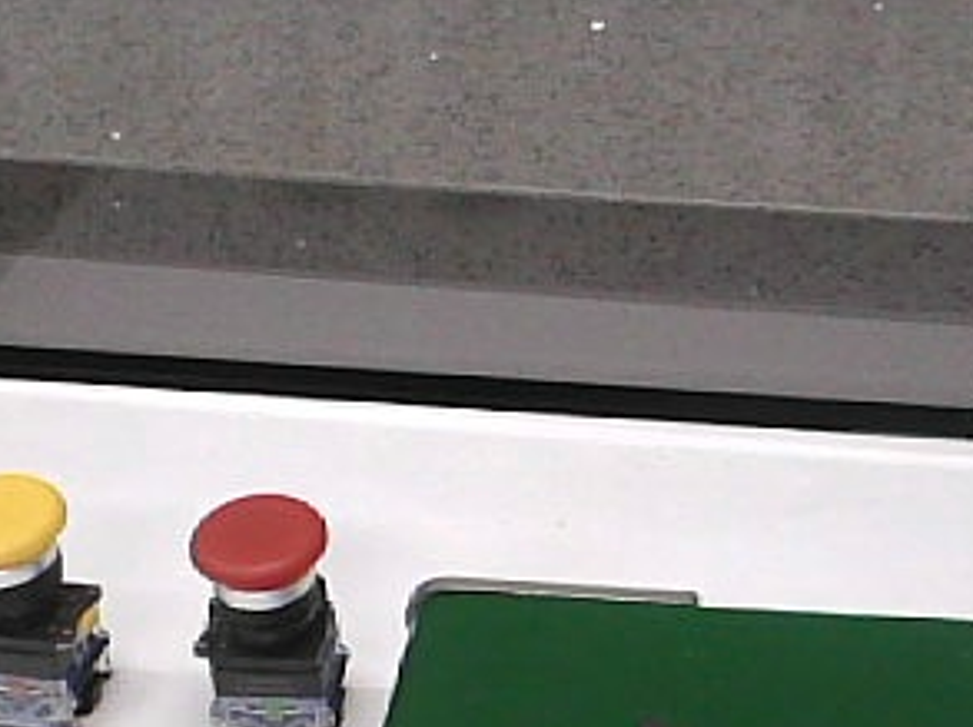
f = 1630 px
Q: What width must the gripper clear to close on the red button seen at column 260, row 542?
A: Probably around 1.5 inches.
